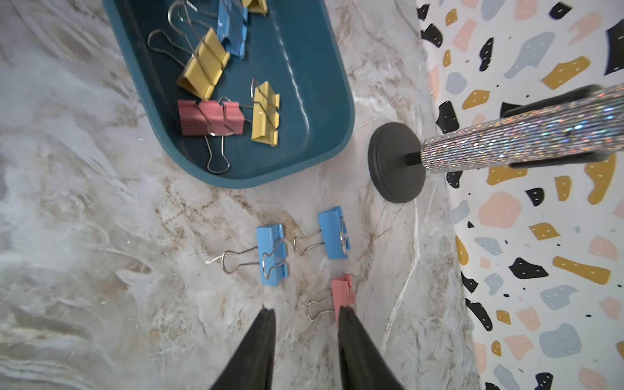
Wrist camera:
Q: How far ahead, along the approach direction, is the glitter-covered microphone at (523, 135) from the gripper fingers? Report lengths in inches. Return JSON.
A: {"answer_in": 4.1}
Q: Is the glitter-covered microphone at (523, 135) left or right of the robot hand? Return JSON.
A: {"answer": "right"}
